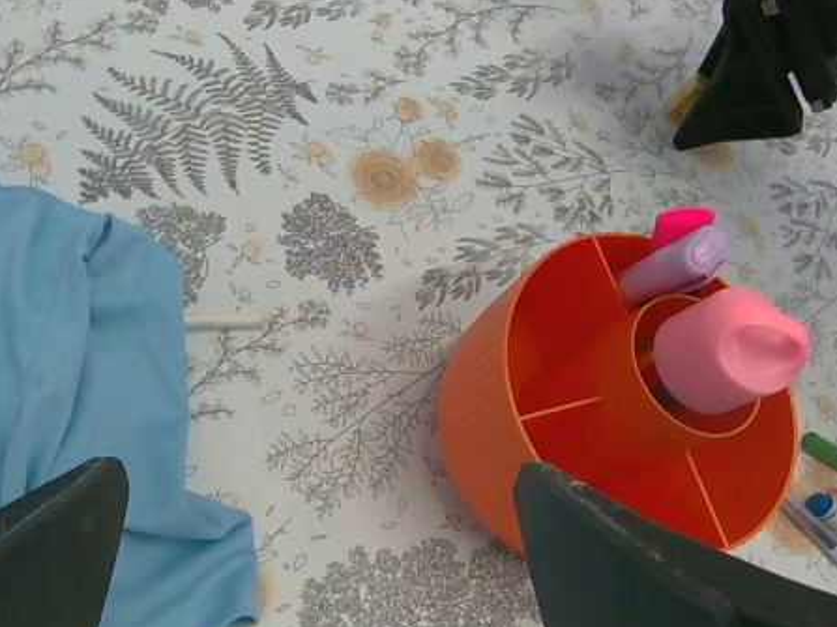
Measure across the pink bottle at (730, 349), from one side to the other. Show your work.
True size ≈ 4.0 cm
Edge pixels: (706, 300), (756, 400)
Apparent size = √((756 − 706)² + (400 − 300)²) = 112 px
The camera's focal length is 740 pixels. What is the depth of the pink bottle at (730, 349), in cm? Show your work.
Depth = focal length × true size / apparent size = 740 × 4.0 / 112 = 26.4 cm
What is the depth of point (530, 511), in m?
0.140
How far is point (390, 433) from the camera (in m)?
0.379
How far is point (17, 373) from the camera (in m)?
0.319
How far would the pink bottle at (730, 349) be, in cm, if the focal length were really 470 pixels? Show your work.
Depth = focal length × true size / apparent size = 470 × 4.0 / 112 = 16.8 cm
